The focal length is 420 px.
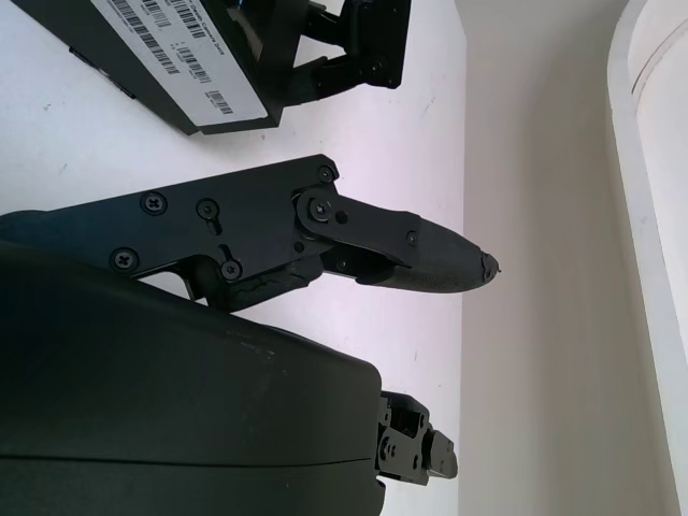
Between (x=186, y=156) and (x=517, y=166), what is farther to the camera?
(x=517, y=166)

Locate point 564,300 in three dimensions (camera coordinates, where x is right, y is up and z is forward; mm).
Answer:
(301, -59, 597)

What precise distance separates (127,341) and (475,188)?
2.453 ft

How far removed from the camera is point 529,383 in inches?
22.72

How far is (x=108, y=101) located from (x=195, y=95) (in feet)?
0.13

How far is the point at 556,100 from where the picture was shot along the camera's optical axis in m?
0.75

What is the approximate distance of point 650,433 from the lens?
0.46 metres

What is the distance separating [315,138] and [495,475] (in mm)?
494

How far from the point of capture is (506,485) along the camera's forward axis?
1.794ft

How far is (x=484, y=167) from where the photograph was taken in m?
0.76

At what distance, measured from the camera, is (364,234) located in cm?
9.4

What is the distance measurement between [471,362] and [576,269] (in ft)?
0.67

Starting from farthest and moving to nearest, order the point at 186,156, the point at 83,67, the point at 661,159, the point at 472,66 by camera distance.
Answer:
1. the point at 472,66
2. the point at 661,159
3. the point at 186,156
4. the point at 83,67

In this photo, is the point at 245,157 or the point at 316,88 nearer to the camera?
the point at 316,88

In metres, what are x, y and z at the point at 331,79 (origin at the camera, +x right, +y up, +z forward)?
(-0.011, 0.090, 0.211)

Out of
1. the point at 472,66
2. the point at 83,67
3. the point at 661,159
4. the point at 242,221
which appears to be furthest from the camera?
the point at 472,66

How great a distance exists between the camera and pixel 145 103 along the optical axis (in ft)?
0.64

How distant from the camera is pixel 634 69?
693 millimetres

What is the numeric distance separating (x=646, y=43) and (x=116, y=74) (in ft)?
2.76

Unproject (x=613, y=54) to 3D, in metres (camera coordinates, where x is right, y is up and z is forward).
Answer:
(0.370, 0.291, 0.595)

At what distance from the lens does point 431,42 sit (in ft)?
2.15

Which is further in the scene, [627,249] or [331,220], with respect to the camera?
[627,249]

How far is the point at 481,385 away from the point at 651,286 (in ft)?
0.84
